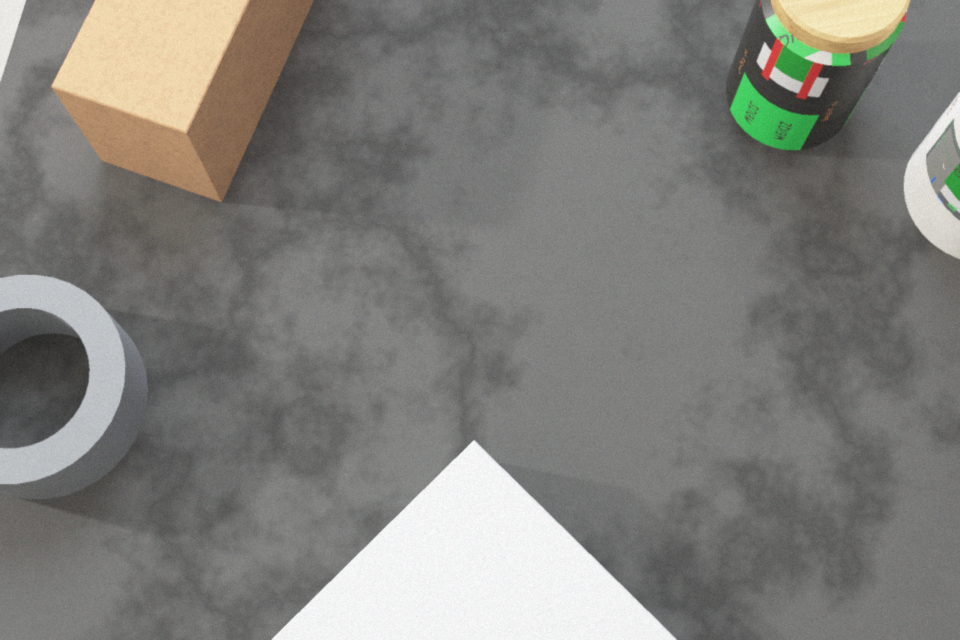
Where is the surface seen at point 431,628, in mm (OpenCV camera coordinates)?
(-24, 153, 649)

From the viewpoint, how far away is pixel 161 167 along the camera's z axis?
2.439 ft

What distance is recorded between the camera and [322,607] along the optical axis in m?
0.652

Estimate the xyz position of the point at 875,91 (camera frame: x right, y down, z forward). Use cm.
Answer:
(23.6, -13.7, 78.4)

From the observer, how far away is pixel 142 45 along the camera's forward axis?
2.259 feet

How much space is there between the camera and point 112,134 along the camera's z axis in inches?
28.32

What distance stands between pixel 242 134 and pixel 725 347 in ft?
0.993

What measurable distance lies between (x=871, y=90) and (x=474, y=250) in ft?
0.847

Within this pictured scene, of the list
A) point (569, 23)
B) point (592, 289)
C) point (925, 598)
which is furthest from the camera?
point (569, 23)

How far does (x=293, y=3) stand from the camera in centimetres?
76.8

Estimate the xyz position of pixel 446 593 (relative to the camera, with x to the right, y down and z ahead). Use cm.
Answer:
(-1.7, 13.6, 65.4)

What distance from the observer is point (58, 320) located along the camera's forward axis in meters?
0.709

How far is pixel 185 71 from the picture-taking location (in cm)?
68.4

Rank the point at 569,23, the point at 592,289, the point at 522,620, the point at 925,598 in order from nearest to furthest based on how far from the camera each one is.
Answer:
1. the point at 522,620
2. the point at 925,598
3. the point at 592,289
4. the point at 569,23

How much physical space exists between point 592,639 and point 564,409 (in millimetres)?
135

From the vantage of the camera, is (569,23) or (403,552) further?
(569,23)

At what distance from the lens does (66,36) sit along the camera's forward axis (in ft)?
2.615

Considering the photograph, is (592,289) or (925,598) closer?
(925,598)

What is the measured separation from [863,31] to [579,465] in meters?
0.270

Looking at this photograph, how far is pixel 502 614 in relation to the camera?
650 mm

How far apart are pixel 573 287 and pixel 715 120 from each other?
13.6cm

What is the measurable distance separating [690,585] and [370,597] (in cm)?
17.3
